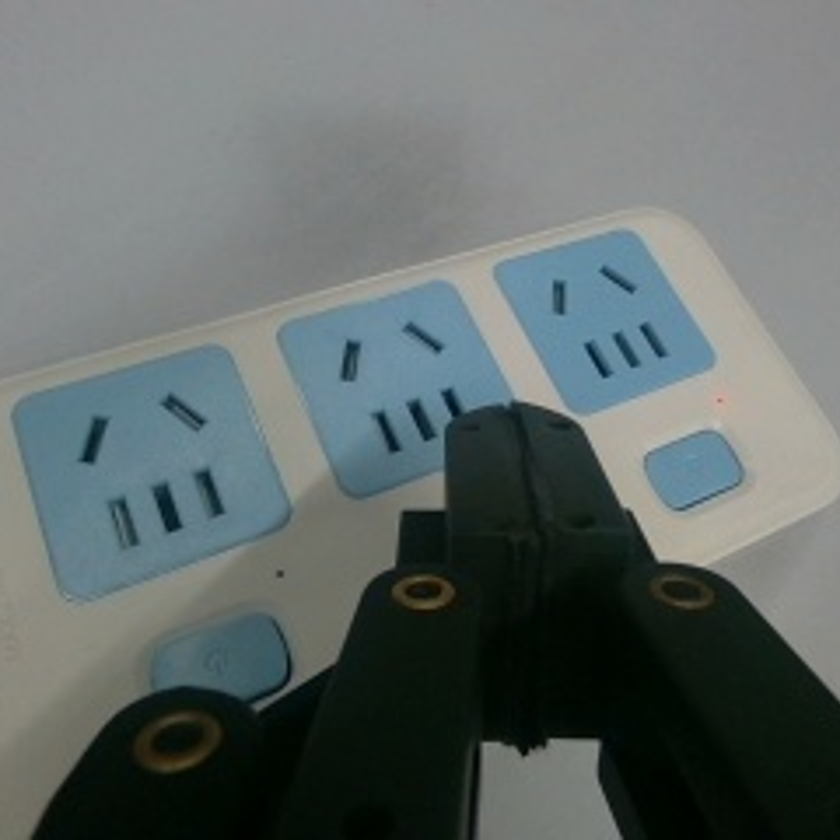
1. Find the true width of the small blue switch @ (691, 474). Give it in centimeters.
Something like 1.1 cm.
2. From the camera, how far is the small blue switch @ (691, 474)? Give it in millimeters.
Estimated at 132 mm.
